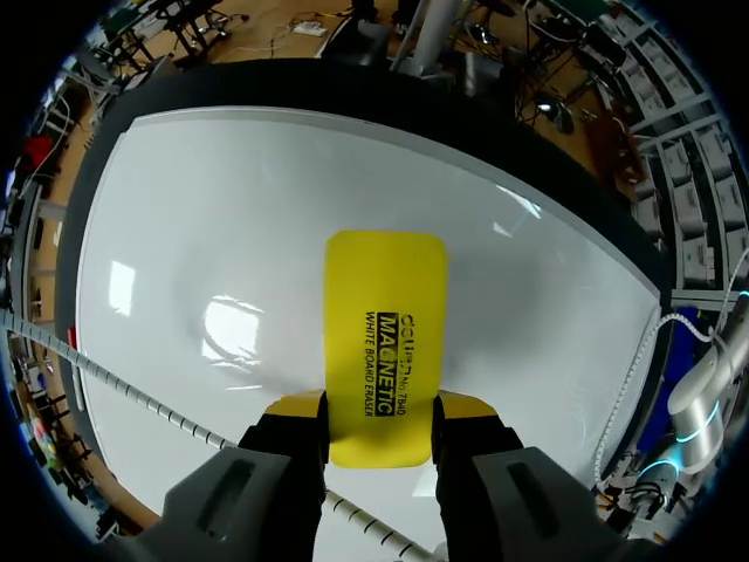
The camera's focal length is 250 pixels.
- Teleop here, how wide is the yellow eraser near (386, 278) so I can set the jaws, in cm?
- Close to 4.3 centimetres.
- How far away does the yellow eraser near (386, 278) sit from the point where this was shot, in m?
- Depth: 0.089 metres.
